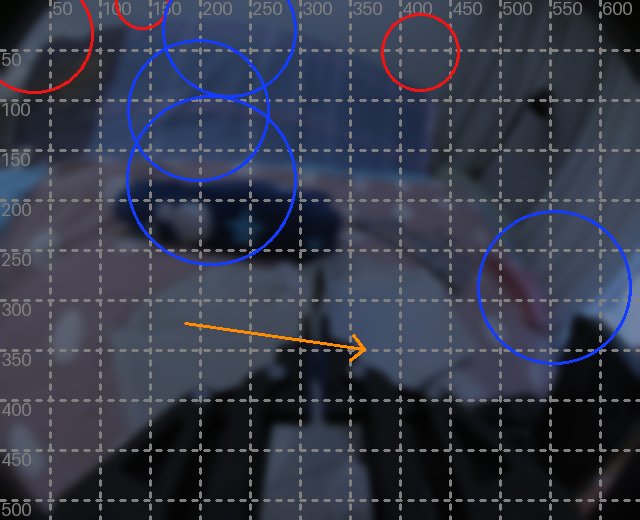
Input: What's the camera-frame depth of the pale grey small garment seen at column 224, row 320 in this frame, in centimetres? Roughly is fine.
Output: 26
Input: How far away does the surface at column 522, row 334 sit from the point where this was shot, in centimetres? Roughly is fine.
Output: 42
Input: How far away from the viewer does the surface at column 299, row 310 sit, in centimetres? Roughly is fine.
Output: 30
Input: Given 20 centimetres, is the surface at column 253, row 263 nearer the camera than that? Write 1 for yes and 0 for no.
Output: 0
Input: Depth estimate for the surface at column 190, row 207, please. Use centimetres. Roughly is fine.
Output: 30
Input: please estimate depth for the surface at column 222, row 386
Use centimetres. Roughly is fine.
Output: 21
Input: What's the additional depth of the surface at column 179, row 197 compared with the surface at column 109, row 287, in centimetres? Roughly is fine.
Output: 7
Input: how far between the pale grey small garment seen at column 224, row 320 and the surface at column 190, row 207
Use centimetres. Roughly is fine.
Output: 16
